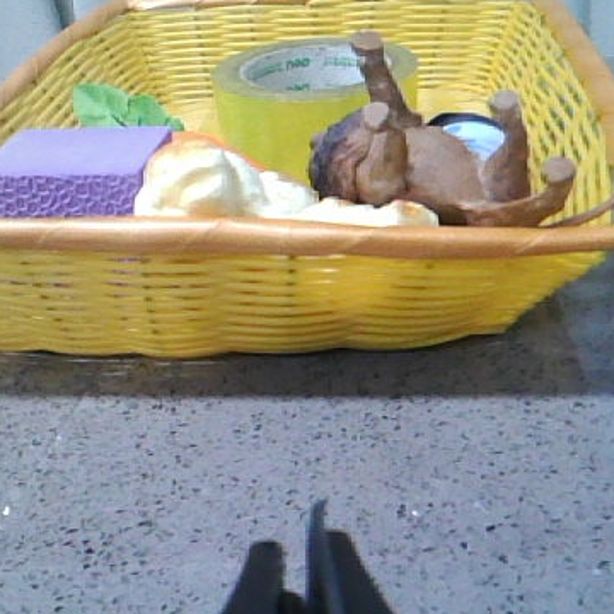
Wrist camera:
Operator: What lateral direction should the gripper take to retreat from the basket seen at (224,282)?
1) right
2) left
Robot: 1) right
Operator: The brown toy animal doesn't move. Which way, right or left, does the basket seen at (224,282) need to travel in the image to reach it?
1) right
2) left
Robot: 1) right
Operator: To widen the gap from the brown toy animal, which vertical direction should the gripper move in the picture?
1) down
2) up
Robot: 1) down
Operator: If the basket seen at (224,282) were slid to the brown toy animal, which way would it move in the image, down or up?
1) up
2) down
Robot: 1) up
